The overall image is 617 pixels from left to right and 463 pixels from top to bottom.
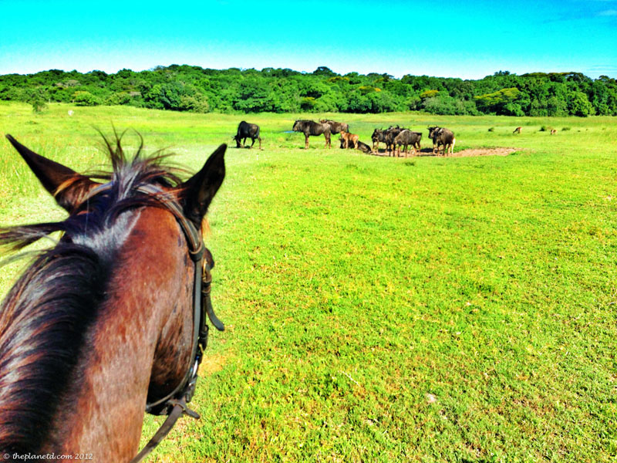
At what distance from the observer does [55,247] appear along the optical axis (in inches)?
44.3

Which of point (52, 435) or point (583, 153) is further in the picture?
point (583, 153)

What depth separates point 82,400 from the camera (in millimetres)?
1021

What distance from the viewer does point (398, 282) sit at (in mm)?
6496

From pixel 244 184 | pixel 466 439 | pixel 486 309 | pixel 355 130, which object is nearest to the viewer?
pixel 466 439

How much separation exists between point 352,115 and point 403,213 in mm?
53180

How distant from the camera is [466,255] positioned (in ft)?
24.9

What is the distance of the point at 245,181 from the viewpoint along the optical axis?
46.4ft

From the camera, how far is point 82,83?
71.5 metres

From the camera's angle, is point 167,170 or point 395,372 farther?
point 395,372

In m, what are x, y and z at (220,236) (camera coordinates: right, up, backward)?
(-2.08, -0.12, -8.63)

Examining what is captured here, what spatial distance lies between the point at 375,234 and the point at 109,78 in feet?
295

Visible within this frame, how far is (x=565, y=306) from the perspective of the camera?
5.71m

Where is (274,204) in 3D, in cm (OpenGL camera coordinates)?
(-106, 84, -1120)

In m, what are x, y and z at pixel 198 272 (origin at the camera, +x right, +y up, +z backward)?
(-0.47, -0.17, -1.54)

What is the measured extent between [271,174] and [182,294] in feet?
47.2

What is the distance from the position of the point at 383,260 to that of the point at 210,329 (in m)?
3.71

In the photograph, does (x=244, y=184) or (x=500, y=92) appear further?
(x=500, y=92)

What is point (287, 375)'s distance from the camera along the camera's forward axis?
13.9 ft

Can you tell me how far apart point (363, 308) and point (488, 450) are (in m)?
2.64

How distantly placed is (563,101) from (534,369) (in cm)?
6202

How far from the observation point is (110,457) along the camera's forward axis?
1.07m

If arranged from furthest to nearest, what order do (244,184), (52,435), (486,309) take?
(244,184) > (486,309) > (52,435)
